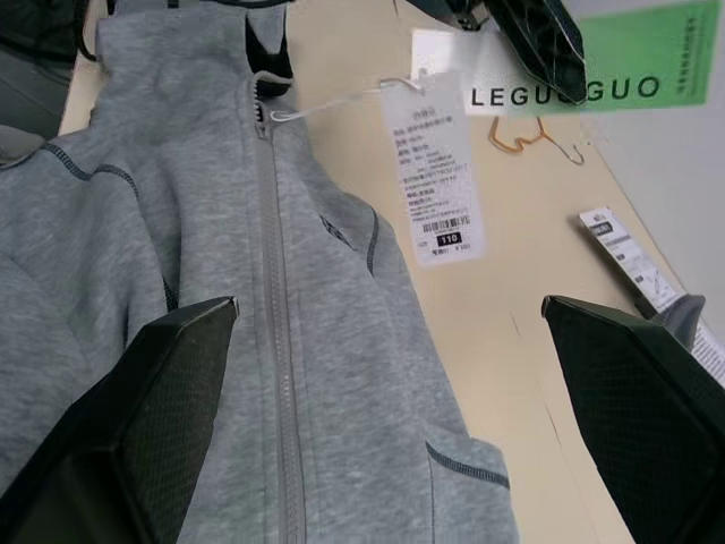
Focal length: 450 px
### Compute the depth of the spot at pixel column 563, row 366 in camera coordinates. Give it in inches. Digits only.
4

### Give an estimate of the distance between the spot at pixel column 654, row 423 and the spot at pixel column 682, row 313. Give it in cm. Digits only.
50

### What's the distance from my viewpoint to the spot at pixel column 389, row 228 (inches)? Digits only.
14

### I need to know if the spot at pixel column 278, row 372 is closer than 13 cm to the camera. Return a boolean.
false

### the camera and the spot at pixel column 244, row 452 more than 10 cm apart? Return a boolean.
true

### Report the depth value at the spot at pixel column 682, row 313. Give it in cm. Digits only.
47

